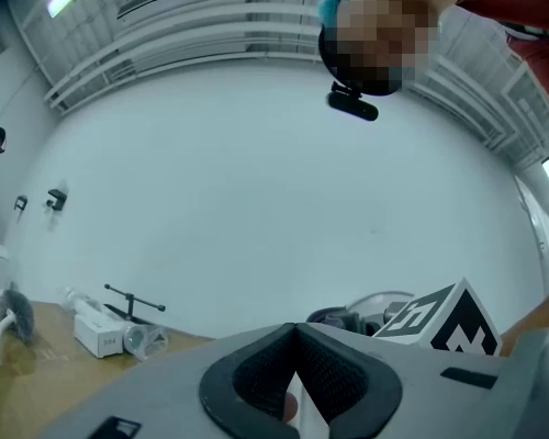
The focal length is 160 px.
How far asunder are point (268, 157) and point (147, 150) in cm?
63.0

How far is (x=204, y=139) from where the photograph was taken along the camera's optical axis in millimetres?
737

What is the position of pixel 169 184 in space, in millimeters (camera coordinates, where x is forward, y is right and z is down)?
(627, -426, -149)

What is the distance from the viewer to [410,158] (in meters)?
0.734

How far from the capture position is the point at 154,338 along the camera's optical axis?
270 mm

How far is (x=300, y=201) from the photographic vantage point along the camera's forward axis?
0.590m

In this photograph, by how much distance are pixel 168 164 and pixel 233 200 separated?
1.265 ft

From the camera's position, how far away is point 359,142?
2.466ft

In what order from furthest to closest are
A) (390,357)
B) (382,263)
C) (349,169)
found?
(349,169), (382,263), (390,357)

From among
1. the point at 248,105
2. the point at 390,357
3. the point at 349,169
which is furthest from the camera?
the point at 248,105

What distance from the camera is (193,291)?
454mm

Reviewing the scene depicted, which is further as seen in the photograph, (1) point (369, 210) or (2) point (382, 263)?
(1) point (369, 210)

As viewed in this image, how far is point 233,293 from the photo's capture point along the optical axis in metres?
0.454

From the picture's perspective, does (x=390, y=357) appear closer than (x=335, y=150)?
Yes

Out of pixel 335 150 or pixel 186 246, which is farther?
pixel 335 150

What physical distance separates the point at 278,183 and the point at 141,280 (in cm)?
59.5

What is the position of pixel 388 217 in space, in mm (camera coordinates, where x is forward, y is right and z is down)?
(568, 443, -17)

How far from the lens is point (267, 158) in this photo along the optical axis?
678 mm

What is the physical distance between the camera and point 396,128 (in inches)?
33.53

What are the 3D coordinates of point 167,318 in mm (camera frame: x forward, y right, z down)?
(414, -339, 295)

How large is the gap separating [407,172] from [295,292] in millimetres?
795

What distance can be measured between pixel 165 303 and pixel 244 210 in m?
0.401

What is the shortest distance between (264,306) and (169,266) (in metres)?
0.334
